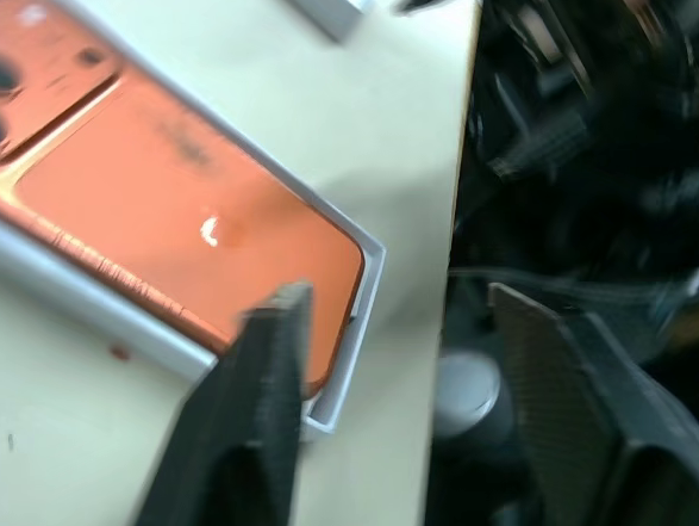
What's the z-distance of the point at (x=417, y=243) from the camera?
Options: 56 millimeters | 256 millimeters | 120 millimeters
256 millimeters
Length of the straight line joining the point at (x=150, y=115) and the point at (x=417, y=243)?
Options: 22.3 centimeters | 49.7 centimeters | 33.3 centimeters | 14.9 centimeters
14.9 centimeters
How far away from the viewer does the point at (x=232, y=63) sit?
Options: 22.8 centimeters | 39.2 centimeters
22.8 centimeters
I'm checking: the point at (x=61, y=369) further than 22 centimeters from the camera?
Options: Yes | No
No
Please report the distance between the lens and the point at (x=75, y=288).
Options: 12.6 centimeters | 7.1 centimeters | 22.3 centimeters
12.6 centimeters
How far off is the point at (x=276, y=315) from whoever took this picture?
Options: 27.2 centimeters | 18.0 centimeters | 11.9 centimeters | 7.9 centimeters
7.9 centimeters
